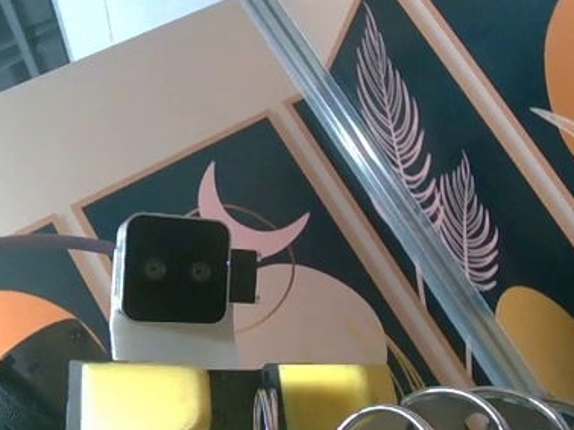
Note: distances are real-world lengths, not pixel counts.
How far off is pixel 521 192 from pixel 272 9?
0.49m

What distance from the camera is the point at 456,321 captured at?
0.86 m

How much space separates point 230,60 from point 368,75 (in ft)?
0.73

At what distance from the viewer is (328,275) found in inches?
33.69

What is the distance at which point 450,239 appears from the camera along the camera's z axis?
2.781 ft

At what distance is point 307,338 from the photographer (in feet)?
2.70

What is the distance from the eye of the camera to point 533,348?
0.80 meters

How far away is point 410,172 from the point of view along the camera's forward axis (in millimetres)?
858

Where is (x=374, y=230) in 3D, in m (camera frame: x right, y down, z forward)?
(0.128, 0.023, 0.890)

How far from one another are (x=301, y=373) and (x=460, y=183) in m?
0.63

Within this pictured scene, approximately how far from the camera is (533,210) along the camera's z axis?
679 mm

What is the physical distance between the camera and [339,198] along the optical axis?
89.7cm

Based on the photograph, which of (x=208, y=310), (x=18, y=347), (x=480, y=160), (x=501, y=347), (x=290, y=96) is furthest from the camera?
(x=290, y=96)

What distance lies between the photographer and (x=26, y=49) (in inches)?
116.11

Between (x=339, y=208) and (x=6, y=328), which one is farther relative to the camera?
(x=339, y=208)

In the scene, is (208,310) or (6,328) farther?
(6,328)

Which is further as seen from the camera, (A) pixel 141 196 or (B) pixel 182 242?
(A) pixel 141 196

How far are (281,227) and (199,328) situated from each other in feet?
2.12

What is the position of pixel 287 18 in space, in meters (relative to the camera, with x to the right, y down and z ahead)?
(0.000, -0.302, 0.949)

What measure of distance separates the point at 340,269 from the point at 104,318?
0.34 meters

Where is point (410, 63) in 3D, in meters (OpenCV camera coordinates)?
(0.149, -0.183, 0.746)

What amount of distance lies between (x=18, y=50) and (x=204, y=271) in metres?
3.25

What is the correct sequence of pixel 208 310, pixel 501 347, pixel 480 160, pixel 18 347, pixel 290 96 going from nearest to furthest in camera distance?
pixel 208 310
pixel 18 347
pixel 480 160
pixel 501 347
pixel 290 96
